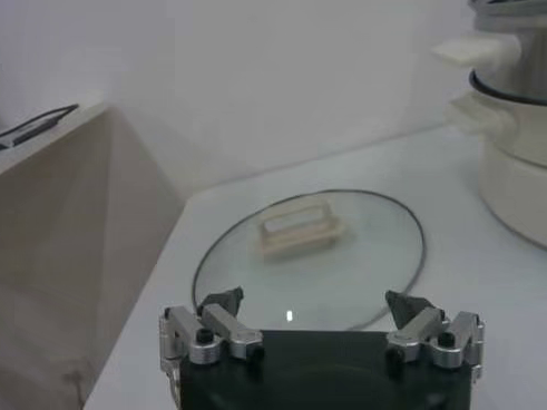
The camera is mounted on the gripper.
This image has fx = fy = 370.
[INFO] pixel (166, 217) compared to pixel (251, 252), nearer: pixel (251, 252)
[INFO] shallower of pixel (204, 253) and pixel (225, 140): pixel (204, 253)
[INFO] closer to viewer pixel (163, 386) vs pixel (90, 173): pixel (163, 386)
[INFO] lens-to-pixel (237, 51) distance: 60.2 centimeters
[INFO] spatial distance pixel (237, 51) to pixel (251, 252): 33.5 centimeters
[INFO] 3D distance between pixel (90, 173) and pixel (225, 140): 27.3 centimeters
